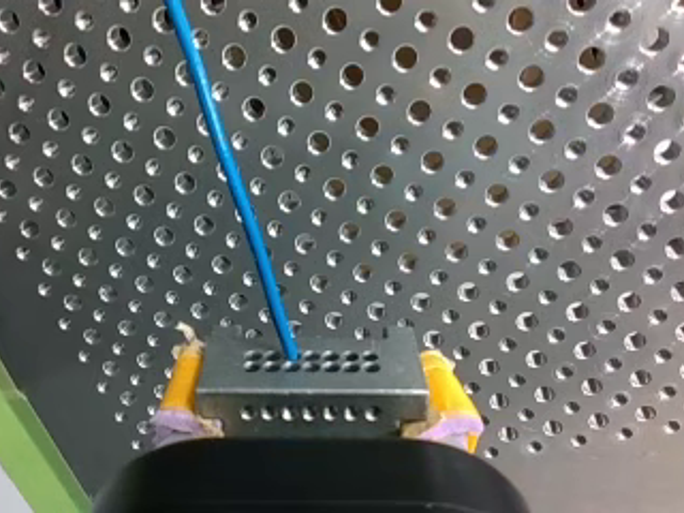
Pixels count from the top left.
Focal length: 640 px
| farther from viewpoint pixel (x=635, y=332) vs pixel (x=43, y=387) | pixel (x=43, y=387) |
| pixel (x=402, y=308) camera distance | 0.285 metres |
| nearer to lens (pixel (x=368, y=67) / pixel (x=614, y=471)) | pixel (x=368, y=67) |
| pixel (x=291, y=73) z distance from camera | 0.243 metres |
| pixel (x=223, y=225) camera depth | 0.275 metres |
| 3D distance between pixel (x=223, y=225) and pixel (x=614, y=471) | 0.218 metres |
| range pixel (x=635, y=332) to pixel (x=291, y=73) | 0.177 metres |
